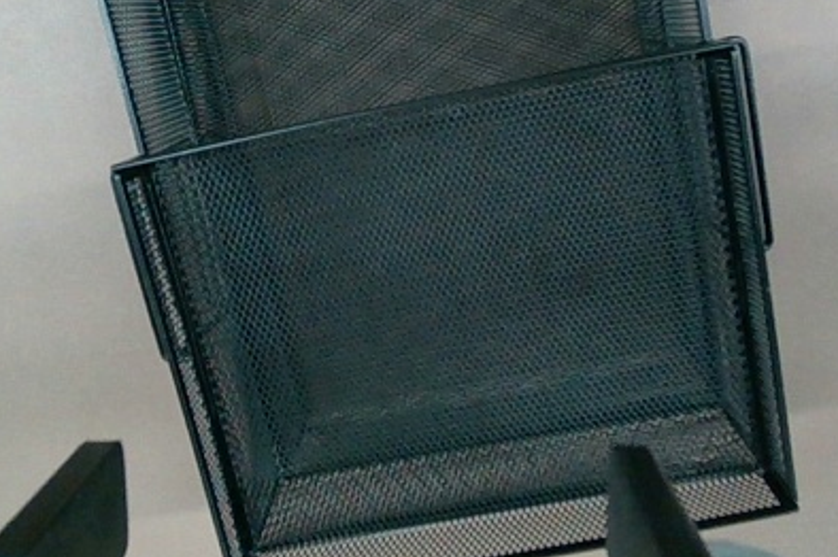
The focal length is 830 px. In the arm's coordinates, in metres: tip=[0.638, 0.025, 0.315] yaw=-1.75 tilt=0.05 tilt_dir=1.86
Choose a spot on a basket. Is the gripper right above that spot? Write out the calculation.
Basket: pixel (420, 302)
Spot straight below the gripper: (428, 194)
Error right in the picture ≈ -0.007 m
Error up in the picture ≈ -0.064 m
Picture right, in the arm's axes = (cos(yaw), sin(yaw)) = (cos(-1.75), sin(-1.75)) = (-0.178, -0.984)
Picture up, in the arm's axes = (-sin(yaw), cos(yaw)) = (0.984, -0.178)
Move = error right · picture right + error up · picture up = -0.007 · (-0.178, -0.984) + (-0.064) · (0.984, -0.178) = (-0.062, 0.018) m
New position = tip + move = (0.638, 0.025) + (-0.062, 0.018) = (0.576, 0.043) m
Distance to move = √((-0.062)² + 0.018²) = 0.065 m
Lined up (within 0.02 m)? 0.065 ≥ 0.02, so no
